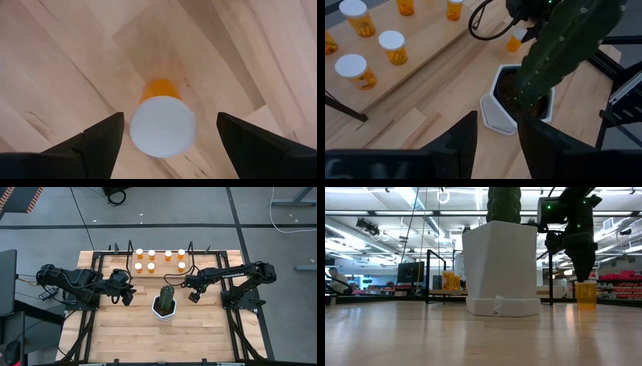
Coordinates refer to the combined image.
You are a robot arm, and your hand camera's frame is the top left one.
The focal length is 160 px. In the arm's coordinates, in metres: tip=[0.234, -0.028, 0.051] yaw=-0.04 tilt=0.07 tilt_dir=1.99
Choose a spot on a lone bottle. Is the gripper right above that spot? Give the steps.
Lone bottle: pixel (162, 122)
Going straight down, the gripper lands at: (173, 118)
Error right in the picture ≈ -0.007 m
Error up in the picture ≈ -0.001 m
Picture right, in the arm's axes = (cos(yaw), sin(yaw)) = (cos(-0.04), sin(-0.04)) = (0.999, -0.040)
Picture up, in the arm's axes = (-sin(yaw), cos(yaw)) = (0.040, 0.999)
Move = error right · picture right + error up · picture up = -0.007 · (0.999, -0.040) + (-0.001) · (0.040, 0.999) = (-0.007, -0.001) m
New position = tip + move = (0.234, -0.028) + (-0.007, -0.001) = (0.227, -0.029) m
Length of the move = √((-0.007)² + (-0.001)²) = 0.007 m
Lined up (within 0.02 m)? 0.007 < 0.02, so yes
